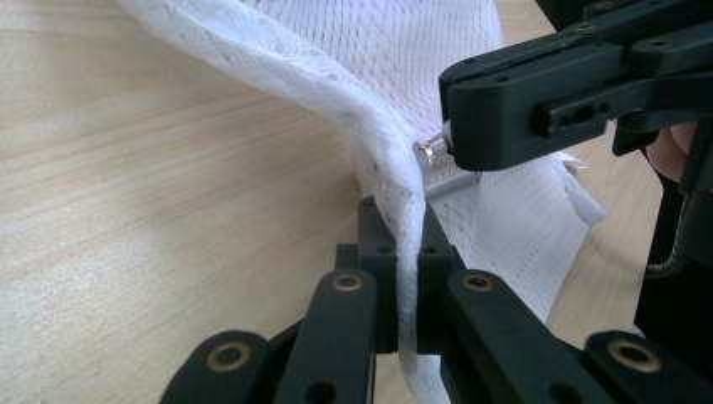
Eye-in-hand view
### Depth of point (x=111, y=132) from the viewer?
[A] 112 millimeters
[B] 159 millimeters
[A]

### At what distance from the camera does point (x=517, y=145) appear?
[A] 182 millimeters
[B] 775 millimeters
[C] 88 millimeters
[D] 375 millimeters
[C]

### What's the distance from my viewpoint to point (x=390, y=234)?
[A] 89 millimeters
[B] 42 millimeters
[A]

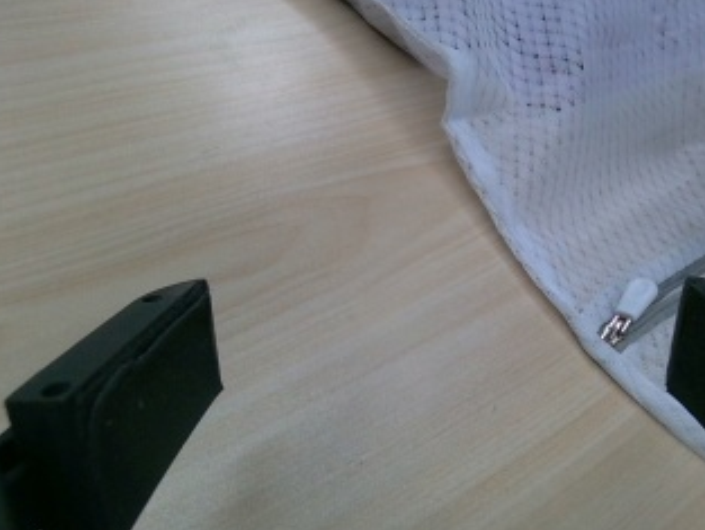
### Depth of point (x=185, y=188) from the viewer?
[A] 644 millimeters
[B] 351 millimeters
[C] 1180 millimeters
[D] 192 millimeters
[D]

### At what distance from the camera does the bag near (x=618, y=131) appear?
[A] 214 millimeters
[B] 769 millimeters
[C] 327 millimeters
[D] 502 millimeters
[A]

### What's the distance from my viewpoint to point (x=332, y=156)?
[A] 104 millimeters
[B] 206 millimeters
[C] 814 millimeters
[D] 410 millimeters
[B]

